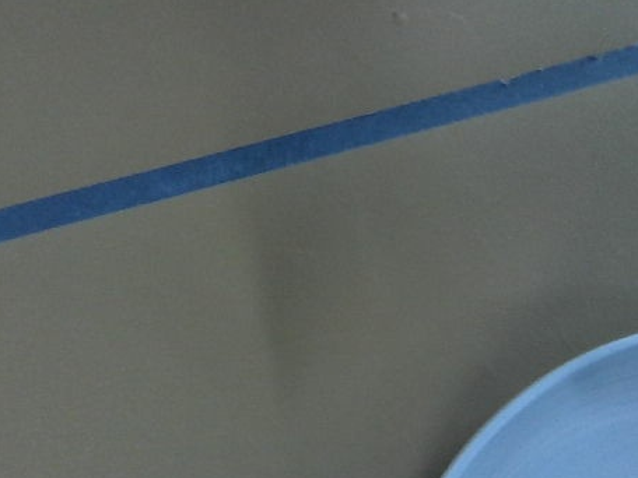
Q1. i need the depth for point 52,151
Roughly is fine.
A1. 20 centimetres

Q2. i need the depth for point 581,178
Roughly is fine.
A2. 22 centimetres

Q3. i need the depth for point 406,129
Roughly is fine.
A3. 21 centimetres

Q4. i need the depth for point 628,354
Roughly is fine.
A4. 19 centimetres

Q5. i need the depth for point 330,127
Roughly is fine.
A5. 21 centimetres

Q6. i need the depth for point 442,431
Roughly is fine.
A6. 21 centimetres

